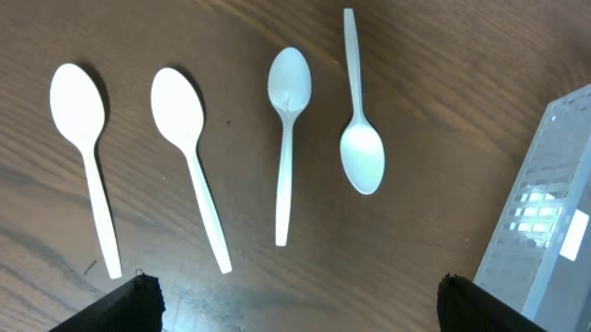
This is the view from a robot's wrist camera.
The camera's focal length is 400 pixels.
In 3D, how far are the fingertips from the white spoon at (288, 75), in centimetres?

26.7

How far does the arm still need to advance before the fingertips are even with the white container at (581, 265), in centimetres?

20.5

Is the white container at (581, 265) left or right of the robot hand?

right

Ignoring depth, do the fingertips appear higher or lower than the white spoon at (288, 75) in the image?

lower

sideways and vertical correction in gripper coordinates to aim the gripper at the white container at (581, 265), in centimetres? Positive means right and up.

25.8, -17.2

